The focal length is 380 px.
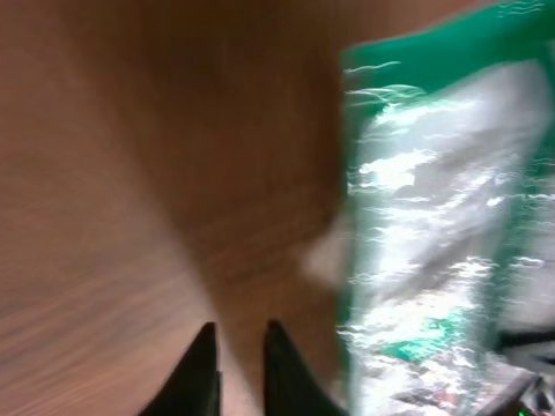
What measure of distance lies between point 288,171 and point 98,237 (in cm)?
10.8

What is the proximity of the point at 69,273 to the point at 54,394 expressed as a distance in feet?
0.181

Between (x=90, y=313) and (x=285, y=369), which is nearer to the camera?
(x=285, y=369)

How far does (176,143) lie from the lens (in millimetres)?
170

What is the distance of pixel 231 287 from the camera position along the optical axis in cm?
20.5

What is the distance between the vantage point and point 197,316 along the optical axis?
0.193 meters

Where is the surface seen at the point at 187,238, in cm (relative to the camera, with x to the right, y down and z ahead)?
(-4.4, 1.5, 18.2)

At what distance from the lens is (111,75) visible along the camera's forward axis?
5.79 inches

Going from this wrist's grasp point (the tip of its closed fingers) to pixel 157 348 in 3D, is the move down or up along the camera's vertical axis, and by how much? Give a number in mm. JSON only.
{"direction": "down", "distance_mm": 36}

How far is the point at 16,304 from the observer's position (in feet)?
0.455

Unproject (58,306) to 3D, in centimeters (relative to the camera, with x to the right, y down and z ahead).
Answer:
(-9.2, 4.1, 14.9)

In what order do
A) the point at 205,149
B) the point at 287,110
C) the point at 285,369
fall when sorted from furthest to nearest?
the point at 287,110 > the point at 205,149 > the point at 285,369

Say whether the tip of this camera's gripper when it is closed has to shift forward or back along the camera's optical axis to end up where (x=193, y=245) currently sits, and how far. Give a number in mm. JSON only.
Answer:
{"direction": "forward", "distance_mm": 90}

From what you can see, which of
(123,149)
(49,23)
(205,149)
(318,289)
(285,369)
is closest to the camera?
(285,369)

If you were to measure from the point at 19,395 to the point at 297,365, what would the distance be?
140mm

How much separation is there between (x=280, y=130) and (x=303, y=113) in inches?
0.74

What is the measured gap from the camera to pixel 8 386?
5.57 inches

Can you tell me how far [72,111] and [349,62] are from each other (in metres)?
0.162

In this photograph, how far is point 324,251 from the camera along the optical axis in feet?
0.810

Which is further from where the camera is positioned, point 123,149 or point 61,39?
point 123,149

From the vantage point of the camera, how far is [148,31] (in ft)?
0.502

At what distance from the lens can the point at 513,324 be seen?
0.207 meters

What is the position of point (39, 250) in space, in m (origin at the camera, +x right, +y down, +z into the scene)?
(-0.095, 0.017, 0.141)

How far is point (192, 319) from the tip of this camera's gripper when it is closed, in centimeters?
10.6

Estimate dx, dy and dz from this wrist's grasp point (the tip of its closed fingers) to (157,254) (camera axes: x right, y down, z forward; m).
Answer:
(-0.047, -0.012, 0.079)

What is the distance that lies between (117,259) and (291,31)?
146 millimetres

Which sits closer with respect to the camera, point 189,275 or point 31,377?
point 31,377
